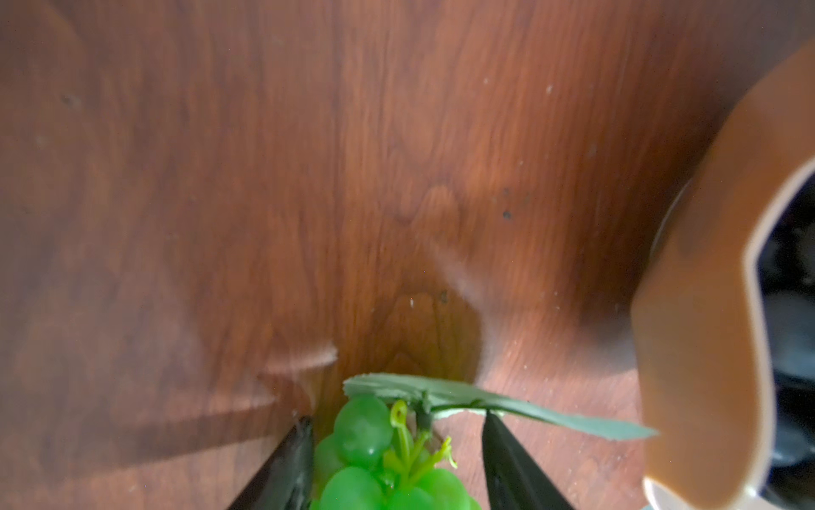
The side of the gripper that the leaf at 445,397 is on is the right.
